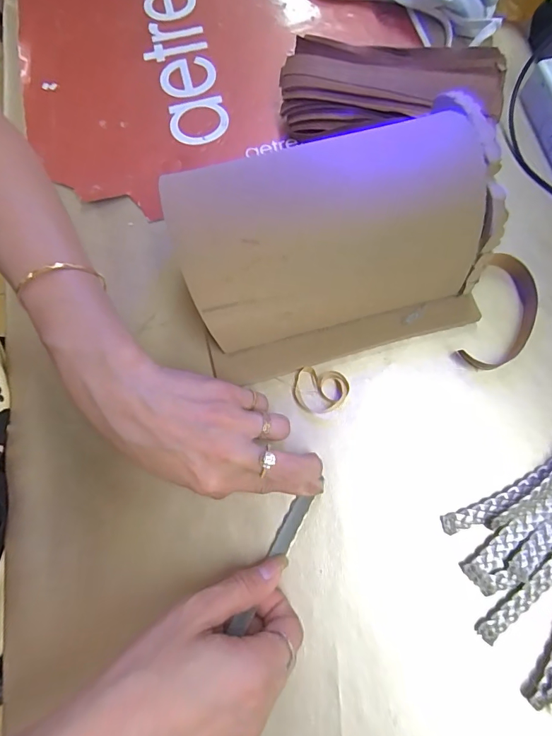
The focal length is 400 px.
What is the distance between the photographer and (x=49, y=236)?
26.3 cm

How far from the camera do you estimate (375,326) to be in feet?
0.988

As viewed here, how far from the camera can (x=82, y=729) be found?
0.657 feet

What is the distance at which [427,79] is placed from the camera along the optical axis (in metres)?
0.299

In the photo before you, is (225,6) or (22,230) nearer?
(22,230)

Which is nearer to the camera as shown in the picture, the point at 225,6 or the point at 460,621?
the point at 460,621

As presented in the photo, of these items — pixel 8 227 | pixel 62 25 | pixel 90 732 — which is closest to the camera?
pixel 90 732

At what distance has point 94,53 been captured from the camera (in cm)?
39.8

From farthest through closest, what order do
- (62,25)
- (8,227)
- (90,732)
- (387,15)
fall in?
(62,25) → (387,15) → (8,227) → (90,732)

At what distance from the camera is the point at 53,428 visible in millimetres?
327

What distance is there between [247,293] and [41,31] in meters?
0.417

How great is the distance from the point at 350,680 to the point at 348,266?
25.5 cm

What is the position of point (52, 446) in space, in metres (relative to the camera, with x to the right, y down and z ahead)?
(-0.161, 0.053, 0.322)

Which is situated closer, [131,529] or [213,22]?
[131,529]

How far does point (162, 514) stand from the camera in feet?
0.981

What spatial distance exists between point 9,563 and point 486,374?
14.02 inches

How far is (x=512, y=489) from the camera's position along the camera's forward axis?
0.902ft

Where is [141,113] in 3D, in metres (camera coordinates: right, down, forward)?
(-0.128, -0.246, 0.371)

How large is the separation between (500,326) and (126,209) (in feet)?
1.089

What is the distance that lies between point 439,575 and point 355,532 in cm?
6.1

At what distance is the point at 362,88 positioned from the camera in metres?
0.306

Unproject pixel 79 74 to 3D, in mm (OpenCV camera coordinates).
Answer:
(-196, -299, 392)

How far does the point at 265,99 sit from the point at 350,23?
0.452 feet
